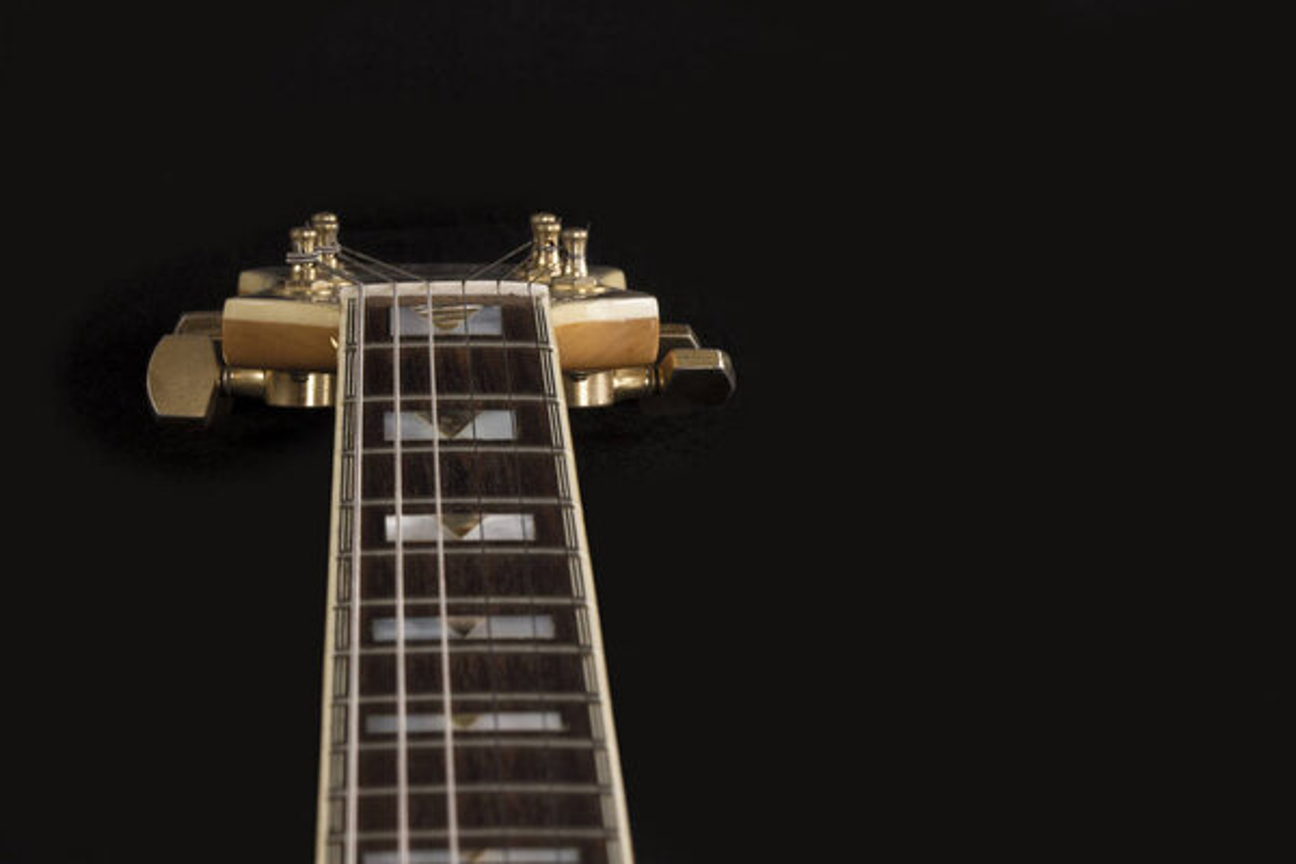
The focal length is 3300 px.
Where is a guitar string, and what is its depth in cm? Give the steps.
Location: (480, 502)
Endpoints: (471, 277), (506, 847)
Size in the image = sqrt((506 - 471)^2 + (847 - 277)^2) = 571 px
Physical size: about 10.6 cm
Depth = focal length * physical size / size in the image = 3300 * 10.6 / 571 = 61.3 cm
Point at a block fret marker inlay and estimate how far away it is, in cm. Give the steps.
Location: (471, 722)
Endpoints: (366, 724), (562, 722)
Size in the image = sqrt((562 - 366)^2 + (724 - 722)^2) = 196 px
Physical size: about 3.6 cm
Depth = focal length * physical size / size in the image = 3300 * 3.6 / 196 = 60.6 cm
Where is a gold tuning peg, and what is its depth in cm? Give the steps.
Location: (214, 383)
Endpoints: (150, 366), (333, 394)
Size in the image = sqrt((333 - 150)^2 + (394 - 366)^2) = 185 px
Physical size: about 4.3 cm
Depth = focal length * physical size / size in the image = 3300 * 4.3 / 185 = 76.7 cm
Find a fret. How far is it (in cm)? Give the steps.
Location: (495, 698)
Endpoints: (335, 698), (599, 698)
Size in the image = 599 - 335 = 264 px
Physical size: about 4.9 cm
Depth = focal length * physical size / size in the image = 3300 * 4.9 / 264 = 61.3 cm
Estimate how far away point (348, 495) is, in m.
0.660
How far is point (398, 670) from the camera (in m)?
0.615
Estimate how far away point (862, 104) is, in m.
0.863
